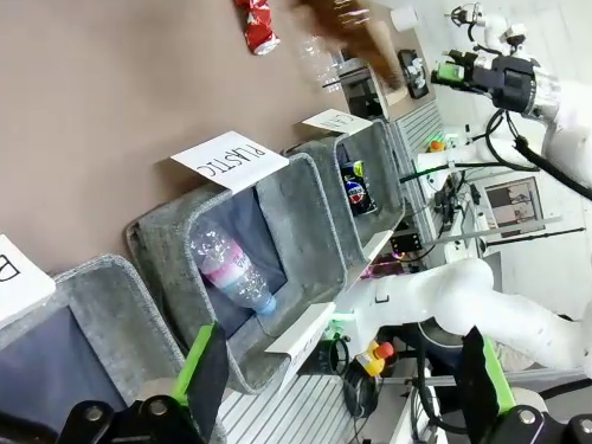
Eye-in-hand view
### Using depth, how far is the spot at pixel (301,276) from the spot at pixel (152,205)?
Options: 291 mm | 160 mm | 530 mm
291 mm

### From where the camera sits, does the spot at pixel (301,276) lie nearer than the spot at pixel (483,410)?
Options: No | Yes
No

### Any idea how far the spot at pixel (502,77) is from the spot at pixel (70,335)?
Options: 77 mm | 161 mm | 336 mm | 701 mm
701 mm

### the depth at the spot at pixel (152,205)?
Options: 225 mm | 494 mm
494 mm

